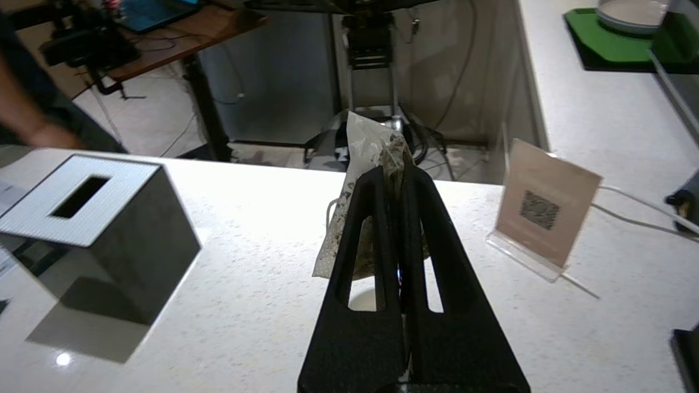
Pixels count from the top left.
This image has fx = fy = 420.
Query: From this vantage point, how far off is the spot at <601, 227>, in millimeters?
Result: 546 mm
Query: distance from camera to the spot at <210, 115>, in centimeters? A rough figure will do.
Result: 167 cm
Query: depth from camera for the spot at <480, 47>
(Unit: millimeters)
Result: 1529 mm
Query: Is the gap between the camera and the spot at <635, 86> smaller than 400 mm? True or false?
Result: false
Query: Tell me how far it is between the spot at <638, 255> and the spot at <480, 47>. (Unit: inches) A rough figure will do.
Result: 47 in
